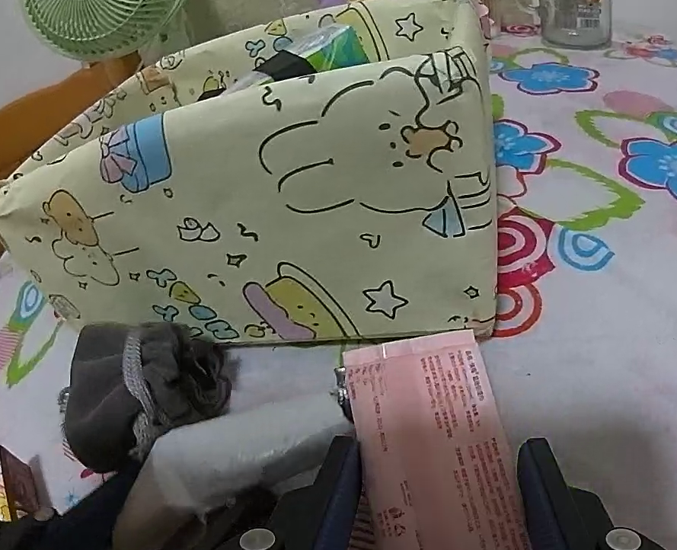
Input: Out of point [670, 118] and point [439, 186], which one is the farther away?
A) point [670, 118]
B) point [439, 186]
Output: A
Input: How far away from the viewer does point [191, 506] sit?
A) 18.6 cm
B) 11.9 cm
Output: B
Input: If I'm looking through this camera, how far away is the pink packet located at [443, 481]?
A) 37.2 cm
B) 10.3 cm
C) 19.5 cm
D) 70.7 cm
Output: B
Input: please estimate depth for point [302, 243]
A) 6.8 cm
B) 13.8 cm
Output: B
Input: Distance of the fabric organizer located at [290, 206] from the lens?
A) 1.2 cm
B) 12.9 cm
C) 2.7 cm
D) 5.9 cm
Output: B
